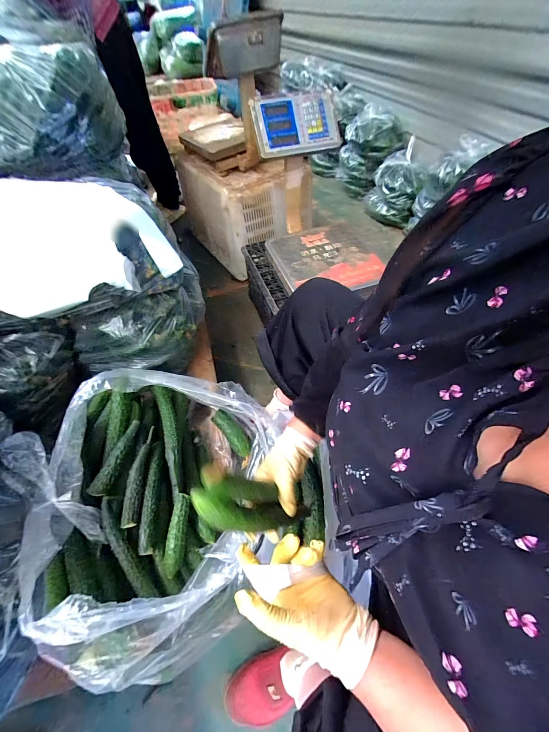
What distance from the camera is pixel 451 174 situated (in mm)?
1126

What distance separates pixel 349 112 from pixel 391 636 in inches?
98.16

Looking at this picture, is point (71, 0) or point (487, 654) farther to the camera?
point (71, 0)

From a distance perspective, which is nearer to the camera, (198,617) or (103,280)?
(198,617)

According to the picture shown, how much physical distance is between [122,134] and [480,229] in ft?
3.901

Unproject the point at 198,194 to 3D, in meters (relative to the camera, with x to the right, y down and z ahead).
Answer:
(-0.350, -0.787, 1.267)

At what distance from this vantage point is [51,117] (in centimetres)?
69.6

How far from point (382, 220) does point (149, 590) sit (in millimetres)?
1813

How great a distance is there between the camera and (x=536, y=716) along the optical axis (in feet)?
0.436

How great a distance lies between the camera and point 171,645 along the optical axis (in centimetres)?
41.4

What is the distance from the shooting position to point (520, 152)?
171mm

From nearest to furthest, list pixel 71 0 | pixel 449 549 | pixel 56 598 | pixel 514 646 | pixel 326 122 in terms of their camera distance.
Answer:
1. pixel 514 646
2. pixel 449 549
3. pixel 56 598
4. pixel 326 122
5. pixel 71 0

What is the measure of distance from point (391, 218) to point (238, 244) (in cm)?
90.3

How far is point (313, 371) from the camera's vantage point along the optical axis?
466 millimetres

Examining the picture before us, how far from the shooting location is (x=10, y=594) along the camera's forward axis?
425 mm

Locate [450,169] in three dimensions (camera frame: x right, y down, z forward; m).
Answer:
(0.724, -0.807, 1.131)

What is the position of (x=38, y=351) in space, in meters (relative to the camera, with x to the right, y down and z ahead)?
(-0.591, -0.036, 0.688)

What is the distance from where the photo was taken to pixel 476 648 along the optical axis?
0.513 feet

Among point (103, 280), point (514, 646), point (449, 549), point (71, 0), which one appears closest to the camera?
point (514, 646)

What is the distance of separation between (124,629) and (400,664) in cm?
36.9

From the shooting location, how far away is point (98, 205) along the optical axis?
0.630 meters

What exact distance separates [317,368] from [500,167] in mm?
318
